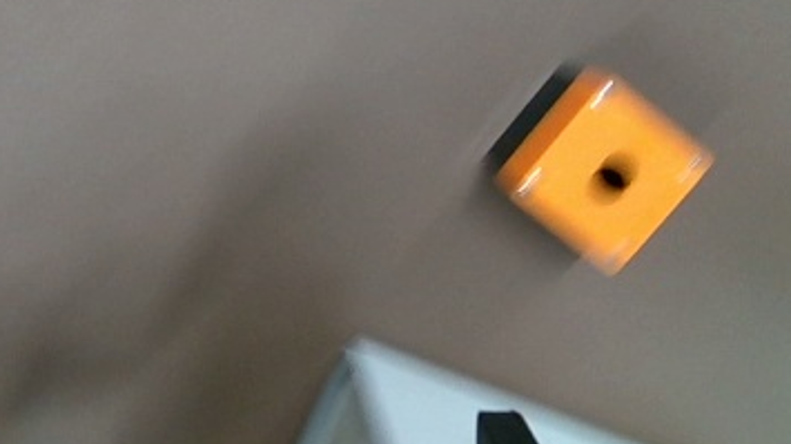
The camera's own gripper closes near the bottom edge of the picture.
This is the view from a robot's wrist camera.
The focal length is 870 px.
camera range to the orange cube (centimetres) = 45.4
fingertip centering move for the orange cube (centimetres; positive means left and down) = (-17.7, -0.1)
